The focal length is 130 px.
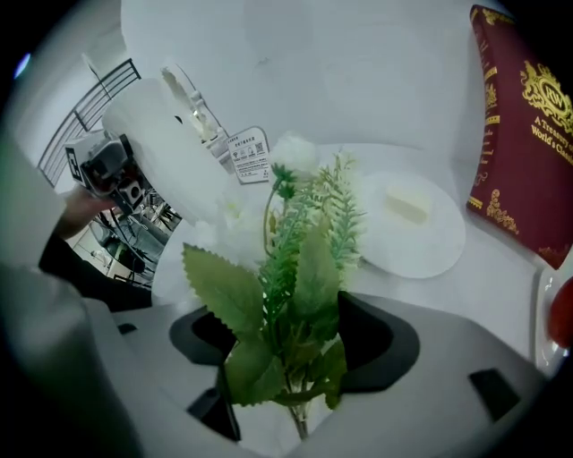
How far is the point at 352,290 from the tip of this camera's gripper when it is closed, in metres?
0.066

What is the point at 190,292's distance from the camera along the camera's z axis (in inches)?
6.94

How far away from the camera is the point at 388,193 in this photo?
14.7cm

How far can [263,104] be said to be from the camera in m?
0.372

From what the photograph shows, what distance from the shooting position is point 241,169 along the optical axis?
307 mm

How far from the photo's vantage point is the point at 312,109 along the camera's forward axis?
0.291 meters

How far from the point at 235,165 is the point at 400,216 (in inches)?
13.53

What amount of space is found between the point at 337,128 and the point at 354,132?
47 millimetres

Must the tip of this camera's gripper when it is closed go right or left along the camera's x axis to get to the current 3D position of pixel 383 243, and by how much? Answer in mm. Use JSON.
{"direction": "right", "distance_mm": 104}

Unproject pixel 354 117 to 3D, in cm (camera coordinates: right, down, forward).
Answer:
(15.3, -24.5, 23.8)

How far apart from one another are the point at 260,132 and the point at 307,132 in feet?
0.648

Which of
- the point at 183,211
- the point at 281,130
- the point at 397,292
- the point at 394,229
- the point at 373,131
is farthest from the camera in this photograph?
the point at 281,130

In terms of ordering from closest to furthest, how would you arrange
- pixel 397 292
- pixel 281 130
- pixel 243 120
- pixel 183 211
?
pixel 397 292
pixel 183 211
pixel 281 130
pixel 243 120

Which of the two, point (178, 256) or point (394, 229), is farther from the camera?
point (178, 256)

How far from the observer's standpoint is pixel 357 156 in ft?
0.773

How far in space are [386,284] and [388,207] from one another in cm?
9.1

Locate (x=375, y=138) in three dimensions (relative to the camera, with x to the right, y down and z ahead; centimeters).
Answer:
(19.9, -19.8, 24.1)

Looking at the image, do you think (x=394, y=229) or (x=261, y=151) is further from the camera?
(x=261, y=151)

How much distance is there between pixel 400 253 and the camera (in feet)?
0.346

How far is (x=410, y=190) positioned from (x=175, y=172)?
0.277 meters

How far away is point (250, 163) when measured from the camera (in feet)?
0.939

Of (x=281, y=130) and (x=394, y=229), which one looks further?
(x=281, y=130)

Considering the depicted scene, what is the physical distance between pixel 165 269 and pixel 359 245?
0.395 metres

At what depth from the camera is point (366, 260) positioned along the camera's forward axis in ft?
0.387

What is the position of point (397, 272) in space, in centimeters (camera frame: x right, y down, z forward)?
(9.9, 4.2, 9.8)

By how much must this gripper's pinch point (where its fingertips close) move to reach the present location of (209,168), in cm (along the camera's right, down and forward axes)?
(-9.2, -12.5, 4.3)
